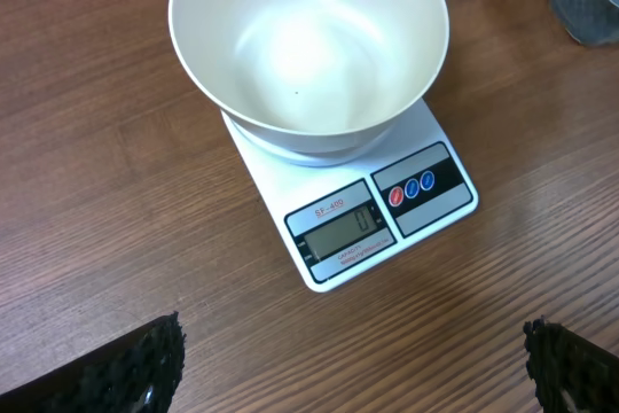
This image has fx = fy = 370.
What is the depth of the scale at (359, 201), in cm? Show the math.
True span ~ 14.8 cm
Opposite edges: (267, 206), (435, 122)
Span in pixels = sqrt((435 - 267)**2 + (206 - 122)**2) = 188 px
Depth = focal length * true span / span in pixels = 370 * 14.8 / 188 = 29.1 cm
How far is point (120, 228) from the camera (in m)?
0.27
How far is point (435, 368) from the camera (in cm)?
27.5
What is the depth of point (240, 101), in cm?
25.9
